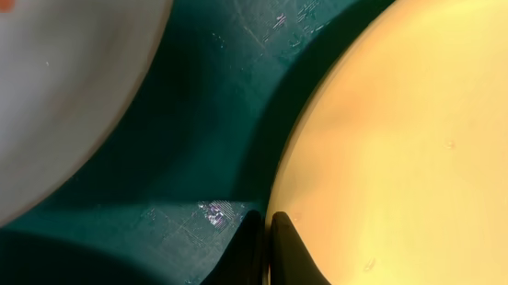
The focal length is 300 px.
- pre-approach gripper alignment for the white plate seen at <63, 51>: 2.0 inches to the left, 2.1 inches up
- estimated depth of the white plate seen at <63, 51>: 3.0 inches
